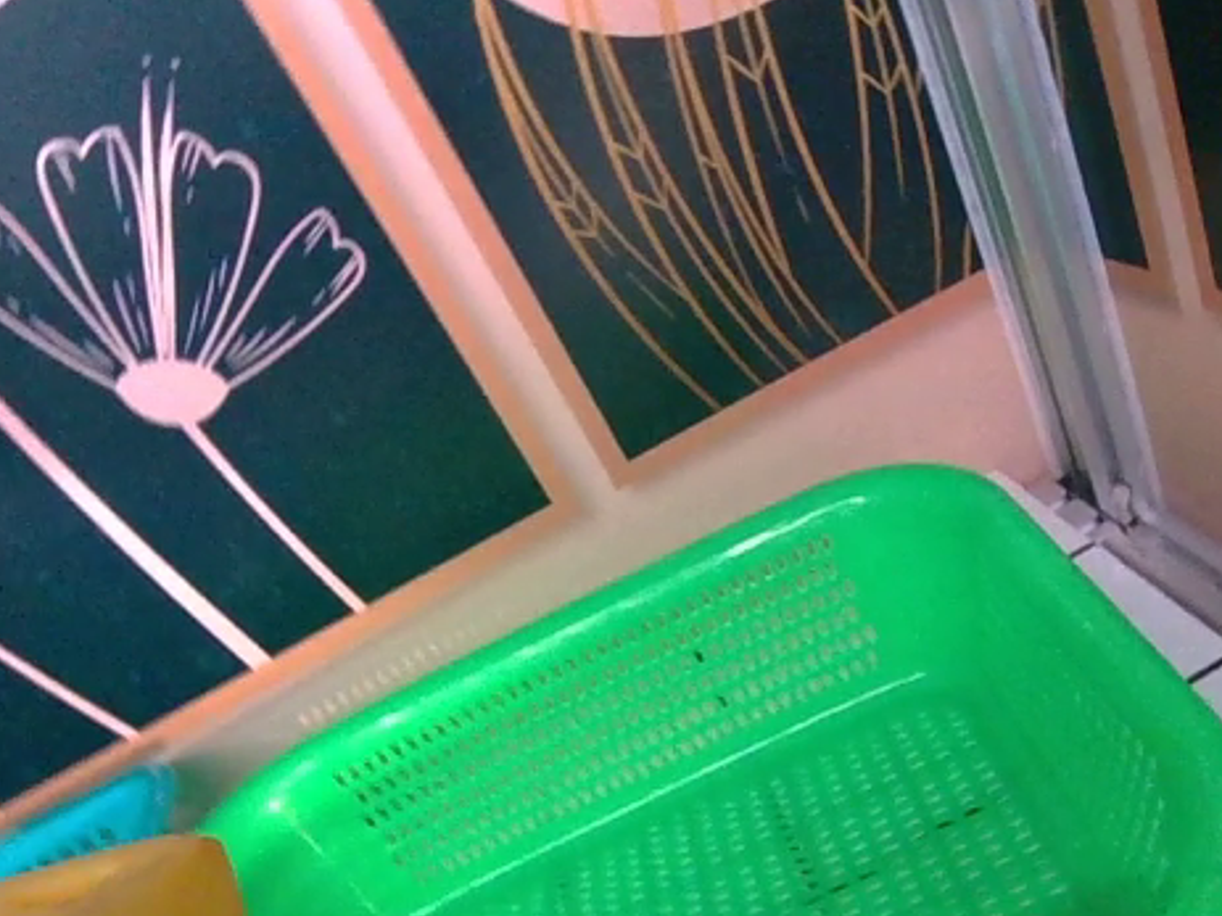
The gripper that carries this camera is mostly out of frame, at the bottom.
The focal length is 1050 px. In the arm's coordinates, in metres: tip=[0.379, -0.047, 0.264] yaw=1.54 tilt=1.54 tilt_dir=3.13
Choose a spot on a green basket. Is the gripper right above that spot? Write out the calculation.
Green basket: pixel (832, 822)
Where the gripper would land: below the picture
Gap right in the picture ~ -0.061 m
Gap up in the picture ~ 0.245 m
Picture right, in the arm's axes = (cos(yaw), sin(yaw)) = (cos(1.54), sin(1.54)) = (0.031, 1.000)
Picture up, in the arm's axes = (-sin(yaw), cos(yaw)) = (-1.000, 0.031)
Move = gap right * picture right + gap up * picture up = -0.061 * (0.031, 1.000) + 0.245 * (-1.000, 0.031) = (-0.247, -0.053) m
Target = tip + move = (0.379, -0.047) + (-0.247, -0.053) = (0.132, -0.100) m
Length of the move = sqrt((-0.247)**2 + (-0.053)**2) = 0.253 m
Lined up (within 0.02 m)? 0.253 >= 0.02, so no
